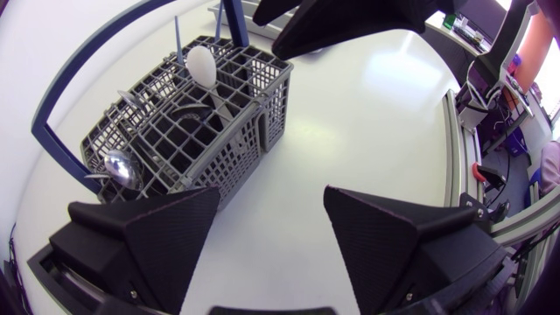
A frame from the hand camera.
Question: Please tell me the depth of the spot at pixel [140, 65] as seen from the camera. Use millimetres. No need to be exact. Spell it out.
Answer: Four hundred nine millimetres

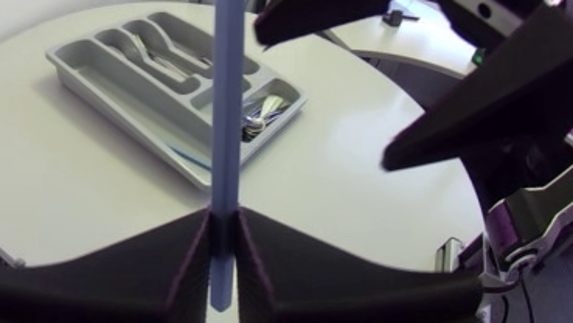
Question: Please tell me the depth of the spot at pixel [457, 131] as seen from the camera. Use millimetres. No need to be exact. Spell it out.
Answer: Eighty-five millimetres

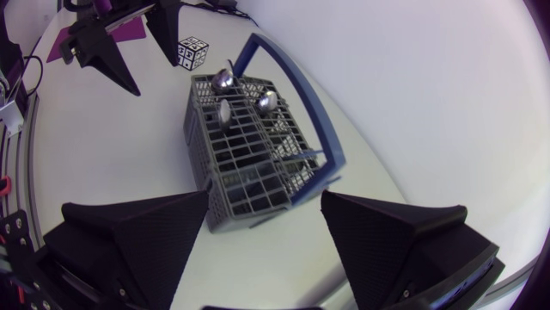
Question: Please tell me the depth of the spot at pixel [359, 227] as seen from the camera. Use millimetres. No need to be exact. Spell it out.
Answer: Sixty-seven millimetres

